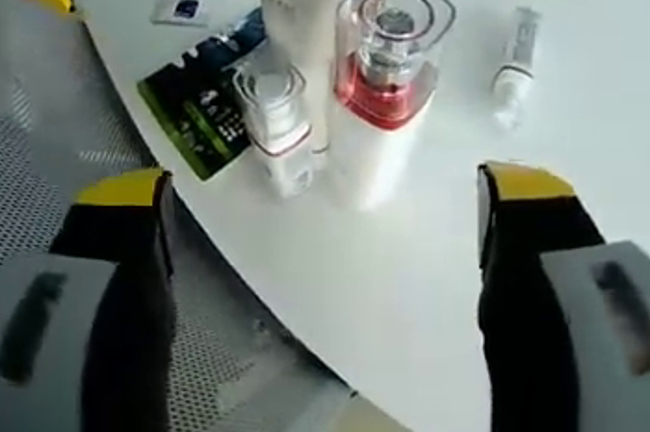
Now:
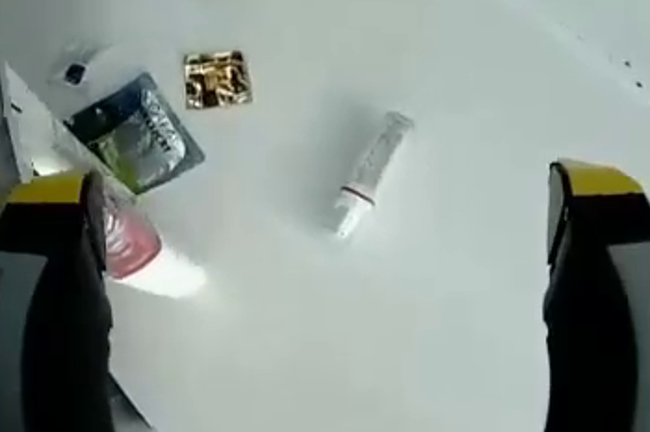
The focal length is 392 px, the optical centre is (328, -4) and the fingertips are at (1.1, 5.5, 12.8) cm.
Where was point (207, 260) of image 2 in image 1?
[373, 147]
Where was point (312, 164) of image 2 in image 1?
[460, 56]
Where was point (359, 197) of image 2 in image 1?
[521, 73]
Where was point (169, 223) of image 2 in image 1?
[325, 115]
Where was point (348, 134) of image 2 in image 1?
[484, 32]
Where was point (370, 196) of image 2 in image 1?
[529, 72]
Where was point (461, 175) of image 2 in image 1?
[583, 60]
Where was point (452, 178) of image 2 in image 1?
[577, 63]
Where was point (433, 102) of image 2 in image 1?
[541, 5]
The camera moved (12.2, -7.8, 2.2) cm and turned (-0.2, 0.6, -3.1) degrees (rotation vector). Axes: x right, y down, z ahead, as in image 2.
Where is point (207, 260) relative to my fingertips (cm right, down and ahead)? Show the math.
In image 1: (373, 147)
Lens distortion: too large to triangulate
Depth ≈ 23.4 cm
Right of the camera ≈ -9.1 cm
Down from the camera ≈ 19.8 cm
Offset = (right, down, depth) − fingertips = (-9.1, 19.8, 23.4) − (1.1, 5.5, 12.8) = (-10.2, 14.3, 10.6) cm
If I closed now, would that point be between the fingertips? no
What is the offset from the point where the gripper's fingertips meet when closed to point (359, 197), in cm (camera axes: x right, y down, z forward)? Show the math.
In image 1: (521, 73)
Lens distortion: too large to triangulate
Depth ≈ 25.8 cm
Right of the camera ≈ 2.3 cm
Down from the camera ≈ 14.7 cm
Offset = (right, down, depth) − fingertips = (2.3, 14.7, 25.8) − (1.1, 5.5, 12.8) = (1.2, 9.2, 13.0) cm
If I closed now, would that point be between the fingertips? no
